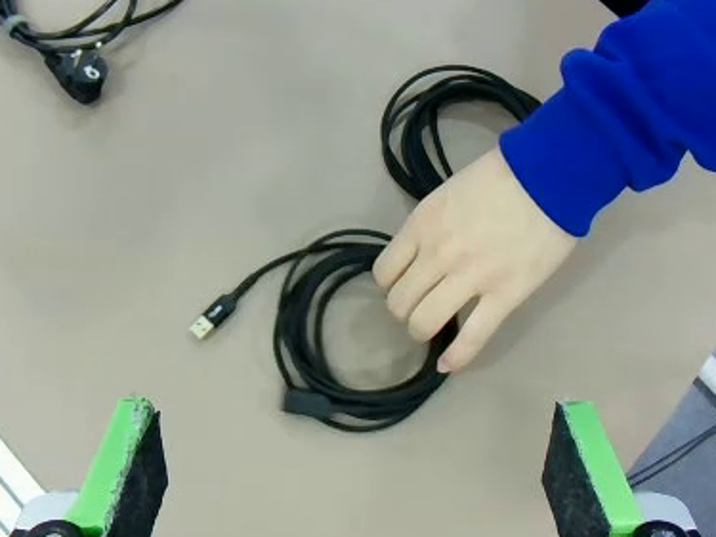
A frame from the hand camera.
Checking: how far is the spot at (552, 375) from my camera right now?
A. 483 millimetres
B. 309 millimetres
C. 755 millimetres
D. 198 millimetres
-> A. 483 millimetres
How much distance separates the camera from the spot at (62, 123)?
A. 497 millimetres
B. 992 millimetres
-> A. 497 millimetres
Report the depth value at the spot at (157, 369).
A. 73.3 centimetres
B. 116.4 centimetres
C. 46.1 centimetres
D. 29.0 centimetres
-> C. 46.1 centimetres
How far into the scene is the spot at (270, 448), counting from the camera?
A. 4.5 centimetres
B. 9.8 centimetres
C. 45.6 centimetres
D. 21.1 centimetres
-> C. 45.6 centimetres
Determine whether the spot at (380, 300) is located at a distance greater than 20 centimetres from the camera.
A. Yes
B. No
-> A. Yes
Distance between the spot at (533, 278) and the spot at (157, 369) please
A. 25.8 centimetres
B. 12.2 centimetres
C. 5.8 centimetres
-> A. 25.8 centimetres
